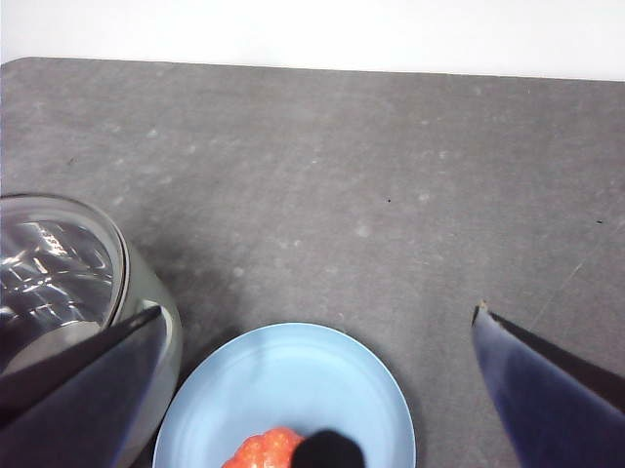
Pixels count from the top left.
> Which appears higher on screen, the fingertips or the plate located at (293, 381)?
The fingertips
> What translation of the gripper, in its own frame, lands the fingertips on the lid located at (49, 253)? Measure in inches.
9.4 inches left; 3.4 inches down; 9.6 inches forward
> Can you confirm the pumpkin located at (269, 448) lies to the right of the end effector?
No
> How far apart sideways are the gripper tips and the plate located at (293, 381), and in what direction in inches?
0.9 inches left
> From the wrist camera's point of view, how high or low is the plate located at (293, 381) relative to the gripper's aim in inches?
7.6 inches down
